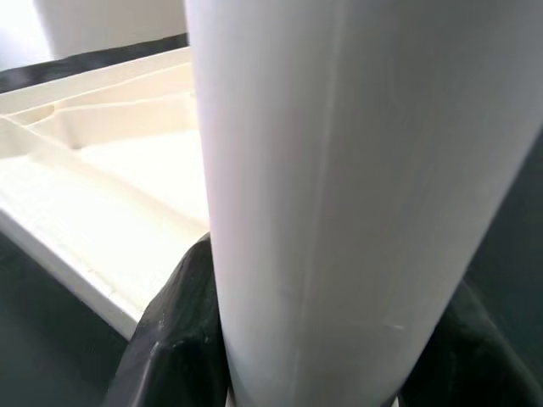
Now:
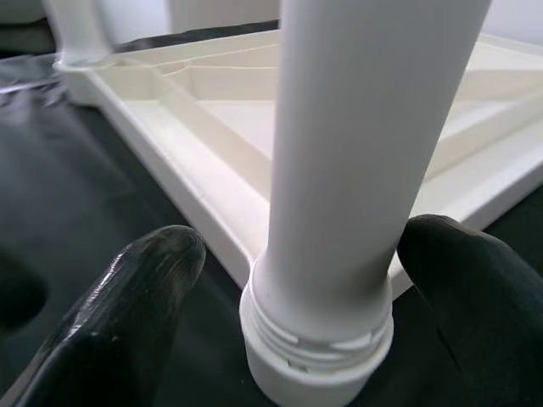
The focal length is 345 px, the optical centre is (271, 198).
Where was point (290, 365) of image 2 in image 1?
out of view
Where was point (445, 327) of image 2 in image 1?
on the gripper
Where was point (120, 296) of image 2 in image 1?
on the gripper
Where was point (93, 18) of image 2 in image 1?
out of view
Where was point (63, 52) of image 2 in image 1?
out of view
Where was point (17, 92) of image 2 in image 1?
out of view
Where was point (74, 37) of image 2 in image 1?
out of view
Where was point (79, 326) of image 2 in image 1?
on the gripper
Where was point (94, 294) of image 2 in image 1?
on the gripper
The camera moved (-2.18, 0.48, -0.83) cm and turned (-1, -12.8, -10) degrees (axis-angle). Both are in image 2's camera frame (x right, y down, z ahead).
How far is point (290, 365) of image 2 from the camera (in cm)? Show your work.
In image 1: out of view, so can't triangulate
Depth by eye ≈ 9.8 cm
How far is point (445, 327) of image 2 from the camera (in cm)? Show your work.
In image 1: it moves with the camera, so can't triangulate
Depth by eye ≈ 7.5 cm
